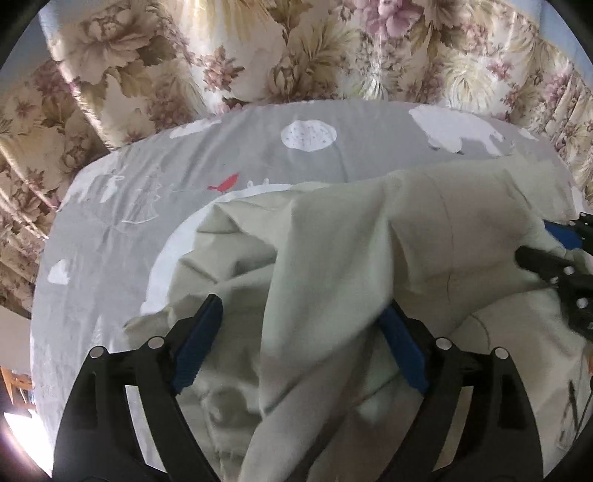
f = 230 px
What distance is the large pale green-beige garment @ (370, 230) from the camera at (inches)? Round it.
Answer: 4in
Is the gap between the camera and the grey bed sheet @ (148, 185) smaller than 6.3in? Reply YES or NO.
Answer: NO
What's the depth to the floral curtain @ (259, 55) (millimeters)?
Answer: 214mm
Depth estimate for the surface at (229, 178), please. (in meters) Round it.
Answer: 0.20m
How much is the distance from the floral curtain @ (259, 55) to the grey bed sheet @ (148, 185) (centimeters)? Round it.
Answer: 20cm
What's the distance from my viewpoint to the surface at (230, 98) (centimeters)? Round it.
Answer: 25cm
